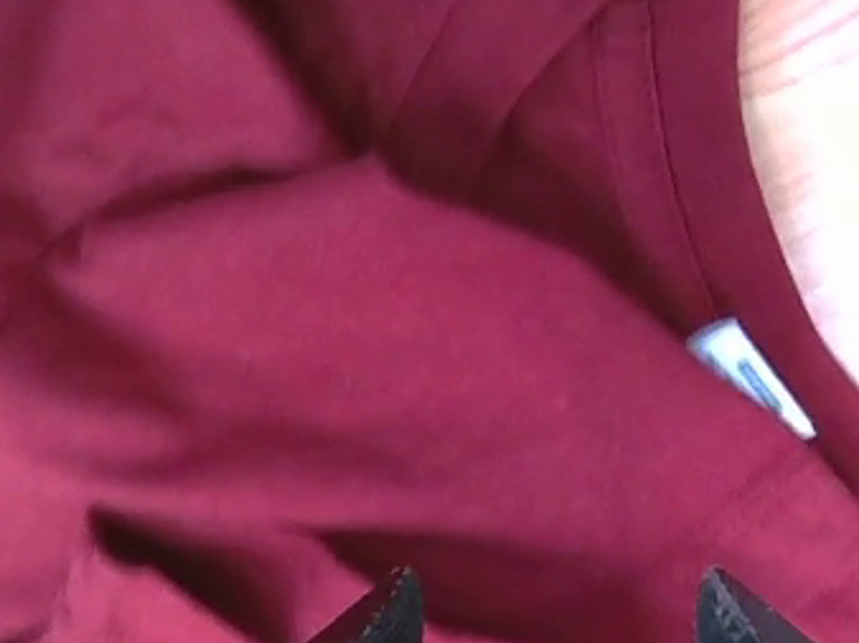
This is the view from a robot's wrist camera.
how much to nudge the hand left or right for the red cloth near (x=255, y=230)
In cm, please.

left by 5.4

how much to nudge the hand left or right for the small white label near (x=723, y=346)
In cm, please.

right by 2.9

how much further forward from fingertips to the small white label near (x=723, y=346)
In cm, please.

5.0

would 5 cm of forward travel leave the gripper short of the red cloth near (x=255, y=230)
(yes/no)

yes

